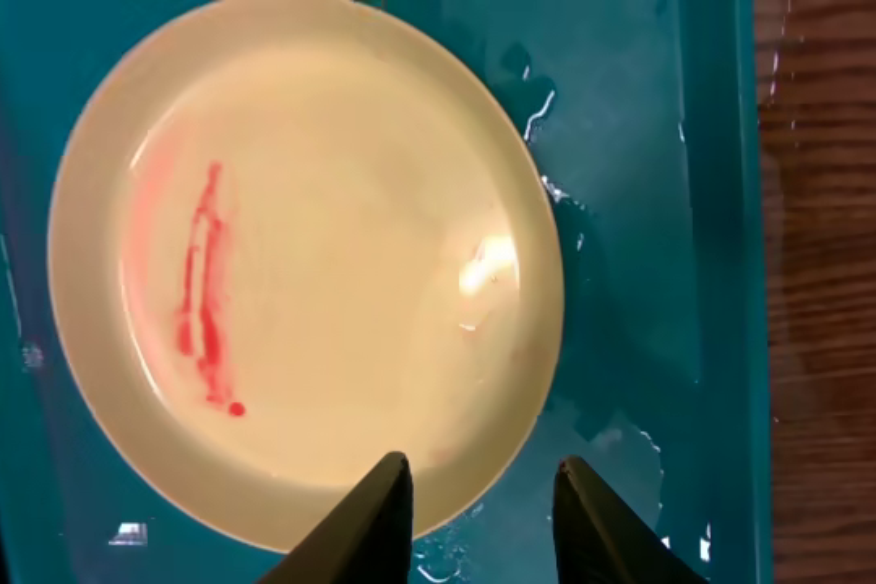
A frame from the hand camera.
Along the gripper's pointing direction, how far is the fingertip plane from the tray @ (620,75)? 10.3 cm
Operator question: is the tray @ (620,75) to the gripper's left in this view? nope
